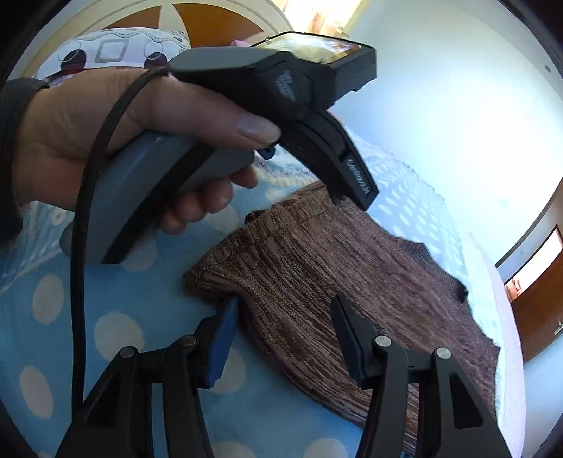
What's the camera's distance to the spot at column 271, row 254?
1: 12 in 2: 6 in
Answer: 2: 6 in
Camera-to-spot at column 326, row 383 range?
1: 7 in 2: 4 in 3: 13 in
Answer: 2: 4 in
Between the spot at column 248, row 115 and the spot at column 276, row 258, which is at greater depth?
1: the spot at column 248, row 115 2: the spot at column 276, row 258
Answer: 2: the spot at column 276, row 258
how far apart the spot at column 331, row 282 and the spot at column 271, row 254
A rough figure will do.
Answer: 2 in
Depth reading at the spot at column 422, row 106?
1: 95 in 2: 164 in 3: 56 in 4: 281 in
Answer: 3: 56 in
